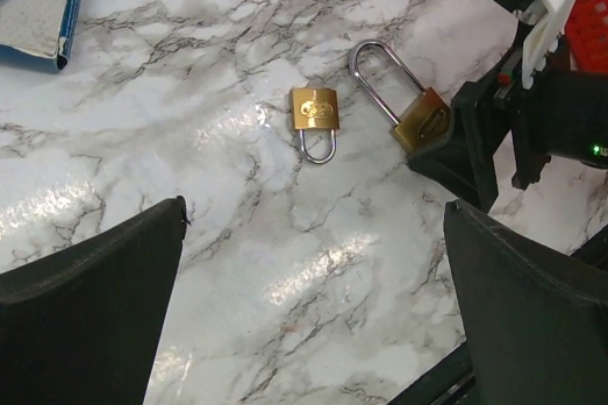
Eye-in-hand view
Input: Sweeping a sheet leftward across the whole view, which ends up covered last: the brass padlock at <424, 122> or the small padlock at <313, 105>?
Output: The small padlock.
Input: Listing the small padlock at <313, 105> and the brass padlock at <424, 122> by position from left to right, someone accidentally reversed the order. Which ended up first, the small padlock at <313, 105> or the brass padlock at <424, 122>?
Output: The brass padlock.
